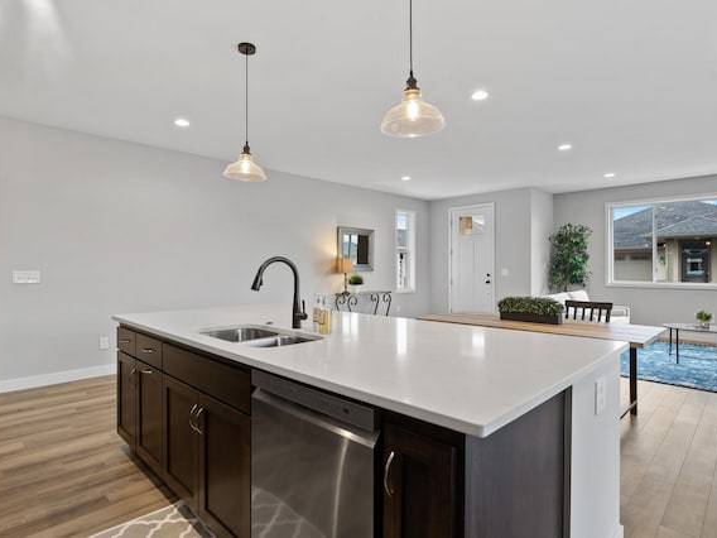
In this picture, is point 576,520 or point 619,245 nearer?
point 576,520

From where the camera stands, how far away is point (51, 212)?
13.1ft

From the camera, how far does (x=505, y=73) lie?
9.83 feet

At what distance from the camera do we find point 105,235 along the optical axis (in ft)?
14.1

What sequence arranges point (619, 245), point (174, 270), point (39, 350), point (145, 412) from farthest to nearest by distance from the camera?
point (619, 245)
point (174, 270)
point (39, 350)
point (145, 412)

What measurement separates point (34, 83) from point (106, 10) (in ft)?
4.54

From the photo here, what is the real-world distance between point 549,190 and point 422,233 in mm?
2414

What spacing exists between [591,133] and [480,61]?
7.09 ft

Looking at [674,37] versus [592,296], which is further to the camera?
[592,296]

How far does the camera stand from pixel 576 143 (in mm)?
4628

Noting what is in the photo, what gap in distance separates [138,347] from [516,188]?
21.2ft

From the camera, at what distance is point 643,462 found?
2561 millimetres

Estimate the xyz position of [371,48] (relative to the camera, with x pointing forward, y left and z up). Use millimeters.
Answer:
(2629, -83, 1405)

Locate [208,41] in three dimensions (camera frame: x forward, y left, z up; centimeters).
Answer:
(252, 92, 140)

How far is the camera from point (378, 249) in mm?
7430

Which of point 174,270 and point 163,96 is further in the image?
point 174,270

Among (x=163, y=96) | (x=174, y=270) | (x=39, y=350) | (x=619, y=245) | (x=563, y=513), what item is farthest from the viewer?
(x=619, y=245)

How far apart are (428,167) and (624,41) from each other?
320cm

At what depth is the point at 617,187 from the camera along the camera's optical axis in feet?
23.3

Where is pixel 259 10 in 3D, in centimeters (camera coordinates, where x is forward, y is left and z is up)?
(224, 54, 141)

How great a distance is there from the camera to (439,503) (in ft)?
3.05

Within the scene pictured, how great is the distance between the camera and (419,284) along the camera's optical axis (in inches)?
326

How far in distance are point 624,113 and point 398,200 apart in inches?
173
